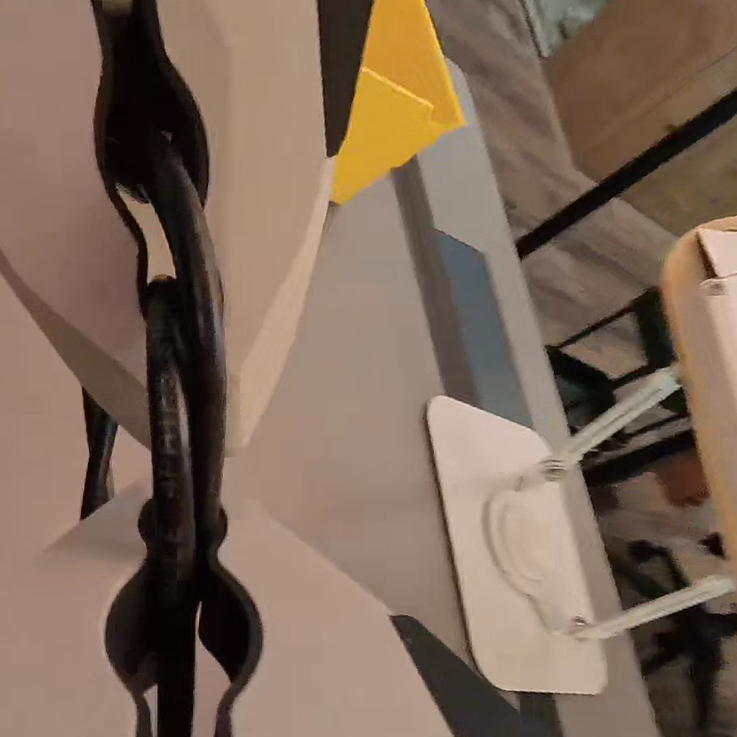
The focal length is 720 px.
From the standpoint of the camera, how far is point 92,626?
0.082m

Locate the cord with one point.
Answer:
(175, 399)

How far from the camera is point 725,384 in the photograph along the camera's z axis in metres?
0.474

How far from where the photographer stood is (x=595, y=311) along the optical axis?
124.32 inches

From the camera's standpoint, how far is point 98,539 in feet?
0.328

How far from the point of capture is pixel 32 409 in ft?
1.071

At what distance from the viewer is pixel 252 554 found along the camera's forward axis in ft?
0.337

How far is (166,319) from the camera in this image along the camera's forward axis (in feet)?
0.364
